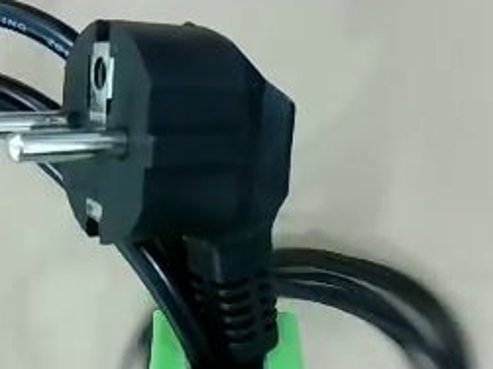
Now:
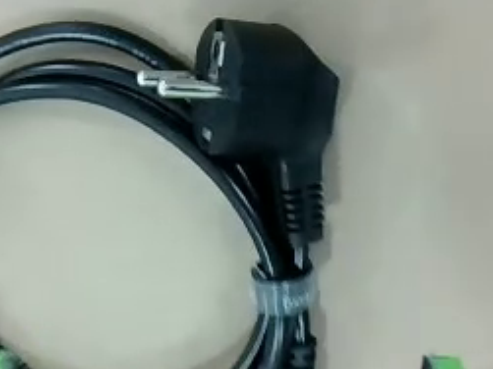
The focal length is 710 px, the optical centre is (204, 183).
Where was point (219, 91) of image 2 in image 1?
moved
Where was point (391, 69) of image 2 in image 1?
out of view
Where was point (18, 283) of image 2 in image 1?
out of view
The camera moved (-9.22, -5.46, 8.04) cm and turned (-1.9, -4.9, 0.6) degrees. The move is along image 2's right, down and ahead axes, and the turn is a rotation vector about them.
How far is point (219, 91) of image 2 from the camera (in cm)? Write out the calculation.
Match in image 1: it moved, so can't triangulate
Depth by eye ≈ 18.0 cm
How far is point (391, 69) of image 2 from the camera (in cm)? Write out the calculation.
Match in image 1: out of view, so can't triangulate
Depth by eye ≈ 19.7 cm
